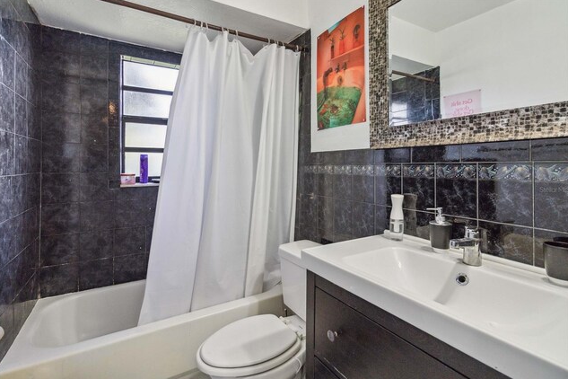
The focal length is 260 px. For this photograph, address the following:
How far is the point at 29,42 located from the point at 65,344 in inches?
71.3

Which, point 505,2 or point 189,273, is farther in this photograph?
point 189,273

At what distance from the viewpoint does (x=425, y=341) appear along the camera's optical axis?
59 centimetres

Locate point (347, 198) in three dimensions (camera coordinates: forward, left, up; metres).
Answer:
(1.52, -0.37, -0.05)

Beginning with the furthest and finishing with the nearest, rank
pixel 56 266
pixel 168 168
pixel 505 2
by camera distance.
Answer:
pixel 56 266, pixel 168 168, pixel 505 2

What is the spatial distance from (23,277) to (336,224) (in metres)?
1.80

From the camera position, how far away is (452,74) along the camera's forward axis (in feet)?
3.33

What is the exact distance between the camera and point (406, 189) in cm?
120

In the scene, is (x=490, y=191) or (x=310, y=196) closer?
(x=490, y=191)

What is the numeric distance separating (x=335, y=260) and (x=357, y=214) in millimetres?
629

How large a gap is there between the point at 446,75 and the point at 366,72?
0.43m

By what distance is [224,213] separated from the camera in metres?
1.68

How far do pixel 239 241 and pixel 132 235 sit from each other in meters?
0.93

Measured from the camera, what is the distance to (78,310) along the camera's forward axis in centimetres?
177

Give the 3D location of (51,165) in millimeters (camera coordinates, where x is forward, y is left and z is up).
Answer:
(1767, 1564, 160)

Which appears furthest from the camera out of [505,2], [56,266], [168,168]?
[56,266]

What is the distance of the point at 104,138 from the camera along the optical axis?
6.26 feet

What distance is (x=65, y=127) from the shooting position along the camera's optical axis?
180 cm

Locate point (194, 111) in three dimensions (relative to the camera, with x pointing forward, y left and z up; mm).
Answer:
(1554, 531, 460)

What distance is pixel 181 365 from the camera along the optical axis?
1411mm

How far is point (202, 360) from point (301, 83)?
1787mm

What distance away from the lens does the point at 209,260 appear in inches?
64.6
